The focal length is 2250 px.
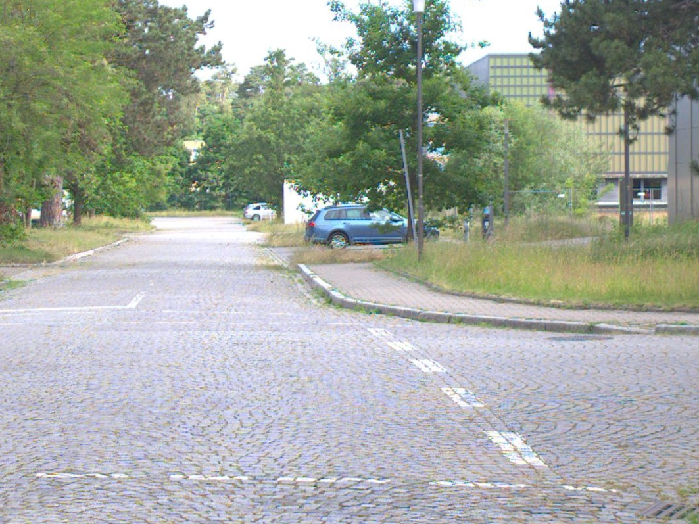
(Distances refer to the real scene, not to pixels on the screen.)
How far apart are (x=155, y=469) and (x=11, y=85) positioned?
45.6 meters

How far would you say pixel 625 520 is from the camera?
36.9 ft

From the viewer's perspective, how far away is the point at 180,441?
1389 cm

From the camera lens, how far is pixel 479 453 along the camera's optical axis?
1367 centimetres

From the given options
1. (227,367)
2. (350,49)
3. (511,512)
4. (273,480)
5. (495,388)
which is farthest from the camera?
(350,49)

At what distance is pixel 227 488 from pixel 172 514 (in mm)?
1051

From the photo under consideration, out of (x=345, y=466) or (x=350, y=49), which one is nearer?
(x=345, y=466)

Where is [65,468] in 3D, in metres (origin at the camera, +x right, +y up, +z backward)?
(-1.57, -1.14, -12.43)

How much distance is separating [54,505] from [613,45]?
3227 centimetres

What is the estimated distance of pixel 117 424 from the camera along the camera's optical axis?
14751 millimetres

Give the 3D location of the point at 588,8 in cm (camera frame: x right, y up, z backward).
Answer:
(455, 479, -4318)

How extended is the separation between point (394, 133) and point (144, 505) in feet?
138

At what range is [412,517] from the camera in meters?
11.0

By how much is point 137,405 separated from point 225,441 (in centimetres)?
226

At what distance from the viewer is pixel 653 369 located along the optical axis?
19757 mm

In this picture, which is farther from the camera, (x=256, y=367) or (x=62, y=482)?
(x=256, y=367)

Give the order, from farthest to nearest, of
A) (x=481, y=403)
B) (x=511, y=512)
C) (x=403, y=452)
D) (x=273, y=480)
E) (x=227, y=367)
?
(x=227, y=367) → (x=481, y=403) → (x=403, y=452) → (x=273, y=480) → (x=511, y=512)

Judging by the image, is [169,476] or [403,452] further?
[403,452]

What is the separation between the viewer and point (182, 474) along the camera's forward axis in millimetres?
12240

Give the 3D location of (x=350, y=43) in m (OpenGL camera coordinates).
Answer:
(0.02, 5.38, -55.84)

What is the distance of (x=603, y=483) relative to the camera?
1254 centimetres

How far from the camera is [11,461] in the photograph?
1278 centimetres

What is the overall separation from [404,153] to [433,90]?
167 cm
